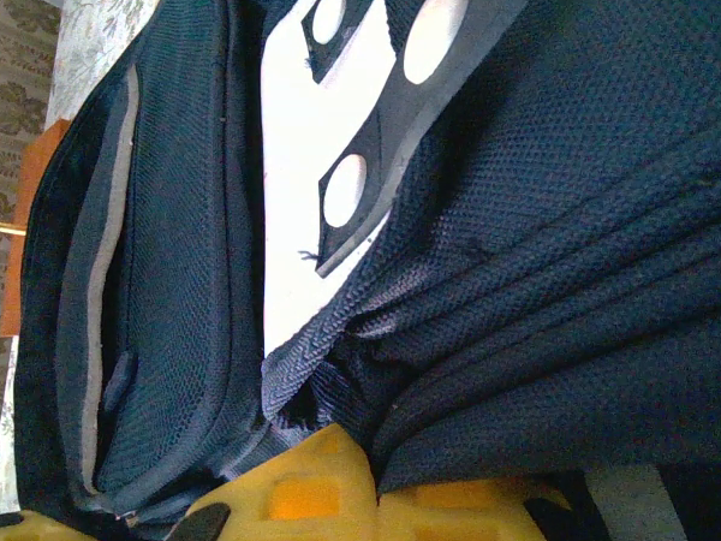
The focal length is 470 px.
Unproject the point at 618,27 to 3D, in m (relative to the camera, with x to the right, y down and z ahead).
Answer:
(0.035, -0.033, 0.062)

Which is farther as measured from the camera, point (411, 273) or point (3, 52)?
point (3, 52)

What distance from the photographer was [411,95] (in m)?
0.076

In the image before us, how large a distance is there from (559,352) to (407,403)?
1.01 inches

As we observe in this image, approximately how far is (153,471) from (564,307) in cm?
14.0

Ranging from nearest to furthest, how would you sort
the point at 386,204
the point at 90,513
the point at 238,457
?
the point at 386,204 < the point at 238,457 < the point at 90,513

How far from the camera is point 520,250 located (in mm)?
67

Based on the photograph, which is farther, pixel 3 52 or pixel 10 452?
pixel 3 52

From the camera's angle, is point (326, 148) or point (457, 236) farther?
point (326, 148)

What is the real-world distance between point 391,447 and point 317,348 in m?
0.021

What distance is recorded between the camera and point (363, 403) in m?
0.086

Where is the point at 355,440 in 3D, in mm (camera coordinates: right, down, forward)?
(-1, 30, 83)

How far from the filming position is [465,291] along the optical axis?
7.3 cm

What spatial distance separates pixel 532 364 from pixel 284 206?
0.252 ft

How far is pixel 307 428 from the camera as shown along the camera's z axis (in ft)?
0.318

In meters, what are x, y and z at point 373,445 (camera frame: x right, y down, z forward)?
(0.002, 0.029, 0.078)

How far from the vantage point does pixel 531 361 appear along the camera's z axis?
0.065 meters

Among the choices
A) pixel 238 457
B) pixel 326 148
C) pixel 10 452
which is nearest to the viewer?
pixel 326 148

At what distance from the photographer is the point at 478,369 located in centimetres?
7.0

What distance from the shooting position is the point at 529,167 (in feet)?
0.222

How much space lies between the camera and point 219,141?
0.143m

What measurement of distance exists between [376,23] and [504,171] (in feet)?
0.168

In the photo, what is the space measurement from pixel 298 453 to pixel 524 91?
68mm
